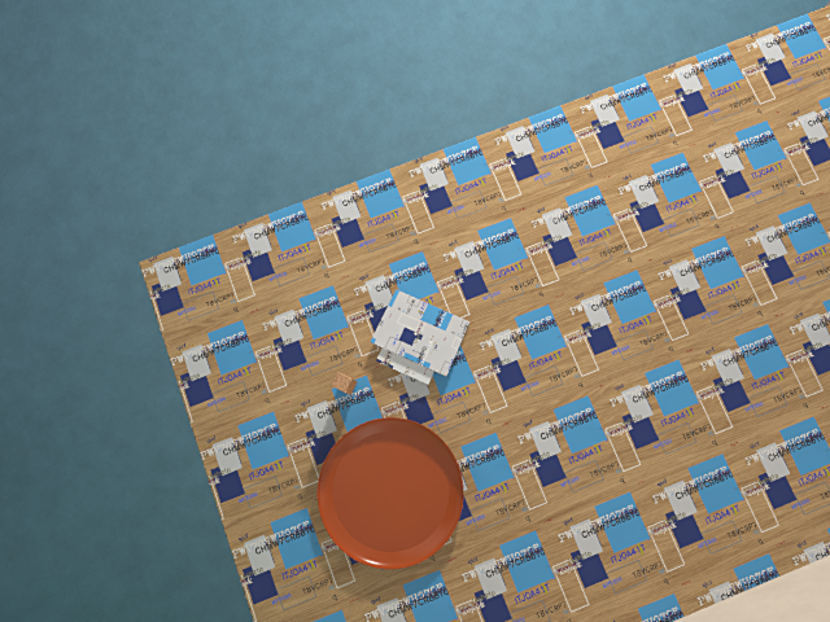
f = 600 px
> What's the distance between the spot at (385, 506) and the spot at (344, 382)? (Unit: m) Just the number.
0.23
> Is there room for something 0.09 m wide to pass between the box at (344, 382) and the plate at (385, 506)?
no
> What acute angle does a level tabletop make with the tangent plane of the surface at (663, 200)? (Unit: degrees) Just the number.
0
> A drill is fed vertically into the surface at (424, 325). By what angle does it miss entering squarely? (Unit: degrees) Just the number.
9
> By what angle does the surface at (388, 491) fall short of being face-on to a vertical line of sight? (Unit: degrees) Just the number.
0
